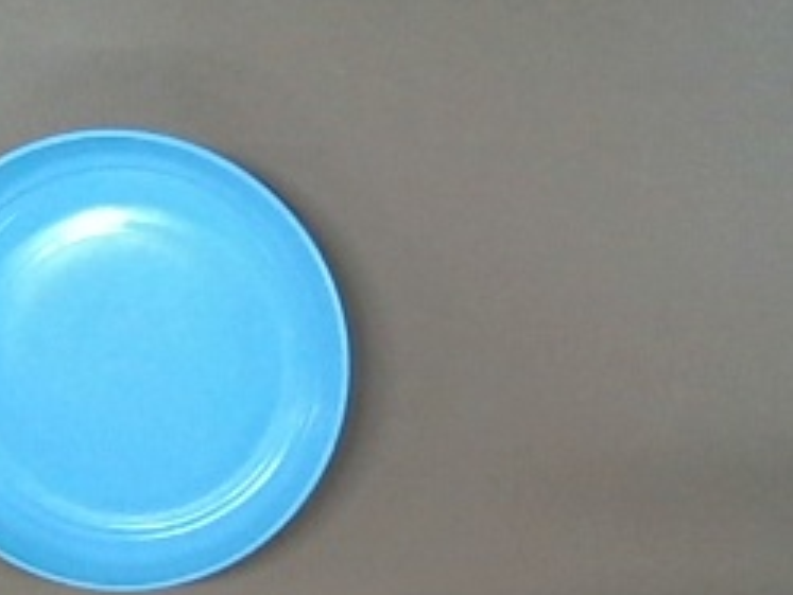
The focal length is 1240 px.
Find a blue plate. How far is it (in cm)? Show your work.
Pixel: (122, 357)
Edge pixels: (119, 132), (119, 590)
Apparent size = 590 - 132 = 458 px
Actual size ≈ 19.9 cm
Distance = focal length × actual size / apparent size = 1240 × 19.9 / 458 = 53.9 cm
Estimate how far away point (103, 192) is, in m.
0.531
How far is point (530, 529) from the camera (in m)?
0.553
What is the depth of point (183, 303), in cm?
53.7
